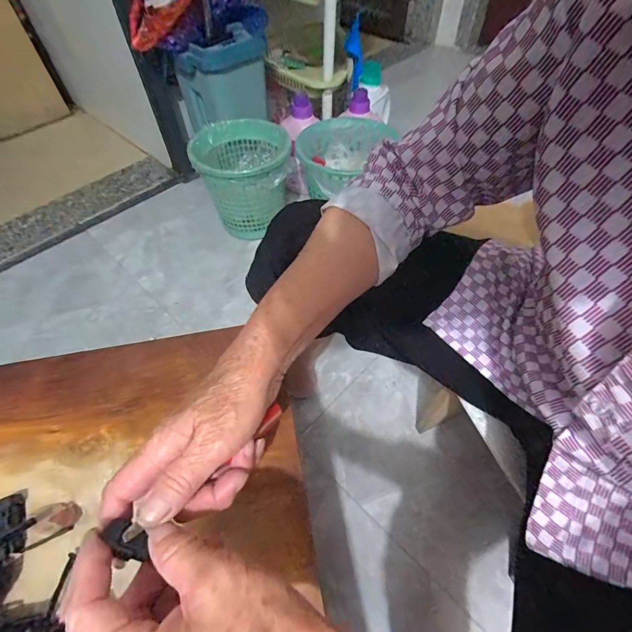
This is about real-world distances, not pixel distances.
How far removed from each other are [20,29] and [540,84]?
1775 mm

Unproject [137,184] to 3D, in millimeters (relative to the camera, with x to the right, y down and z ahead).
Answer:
(-588, -431, 1182)

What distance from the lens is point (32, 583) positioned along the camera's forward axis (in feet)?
0.88

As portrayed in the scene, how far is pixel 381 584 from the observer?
57.4cm

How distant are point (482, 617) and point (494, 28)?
2041 mm

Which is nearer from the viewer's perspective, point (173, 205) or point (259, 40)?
point (259, 40)

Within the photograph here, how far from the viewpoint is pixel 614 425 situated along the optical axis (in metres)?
0.22

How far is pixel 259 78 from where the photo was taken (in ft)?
3.36

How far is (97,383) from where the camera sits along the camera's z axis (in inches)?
14.41

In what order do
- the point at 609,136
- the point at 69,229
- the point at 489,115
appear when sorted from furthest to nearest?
the point at 69,229, the point at 489,115, the point at 609,136

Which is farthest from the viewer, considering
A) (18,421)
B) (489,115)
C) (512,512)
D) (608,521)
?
(512,512)

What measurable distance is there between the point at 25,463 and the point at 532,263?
54.4 cm

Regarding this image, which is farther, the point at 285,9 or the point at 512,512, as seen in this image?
the point at 285,9

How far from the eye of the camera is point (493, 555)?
0.58m

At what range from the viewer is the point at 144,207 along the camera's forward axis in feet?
3.61

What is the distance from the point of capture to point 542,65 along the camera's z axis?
21.3 centimetres

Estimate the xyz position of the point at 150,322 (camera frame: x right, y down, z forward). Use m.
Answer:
(-0.398, 0.016, 0.864)

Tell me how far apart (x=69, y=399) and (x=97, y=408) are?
1.26 inches

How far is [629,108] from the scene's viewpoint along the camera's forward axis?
185mm

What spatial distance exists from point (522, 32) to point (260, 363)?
0.26 meters

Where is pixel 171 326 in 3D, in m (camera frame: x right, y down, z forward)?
(-0.345, 0.026, 0.859)

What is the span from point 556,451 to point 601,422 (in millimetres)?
102
